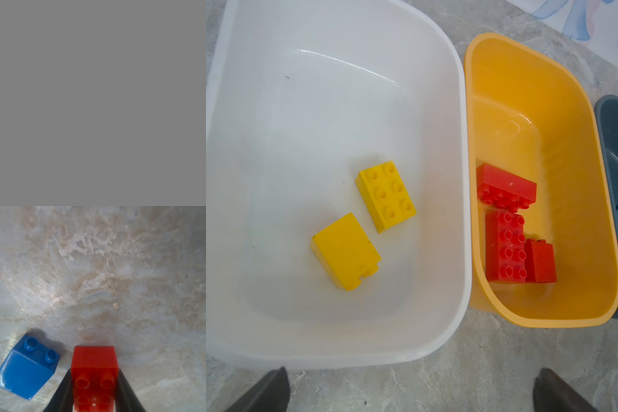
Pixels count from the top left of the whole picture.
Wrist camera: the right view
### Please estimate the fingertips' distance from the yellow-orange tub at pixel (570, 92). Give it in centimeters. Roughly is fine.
32

